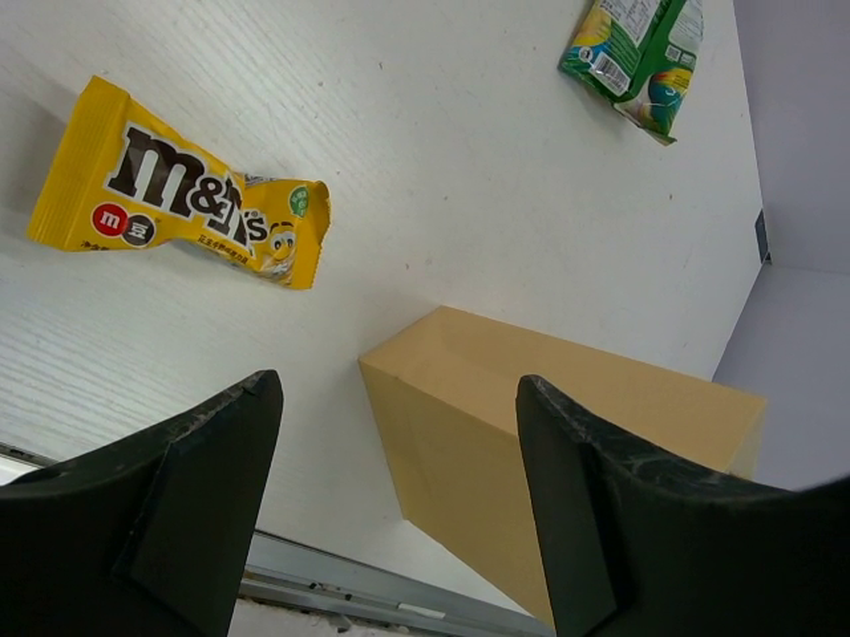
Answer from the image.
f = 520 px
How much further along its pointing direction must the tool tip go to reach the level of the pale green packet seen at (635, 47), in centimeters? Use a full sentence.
In the gripper's forward direction, the gap from the tips to the pale green packet seen at (635, 47) measures 35.8 cm.
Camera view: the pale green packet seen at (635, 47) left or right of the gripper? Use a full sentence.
In this image, the pale green packet seen at (635, 47) sits on the gripper's right.
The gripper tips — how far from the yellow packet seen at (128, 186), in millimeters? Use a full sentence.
The gap between the jaw tips and the yellow packet seen at (128, 186) is about 137 mm.
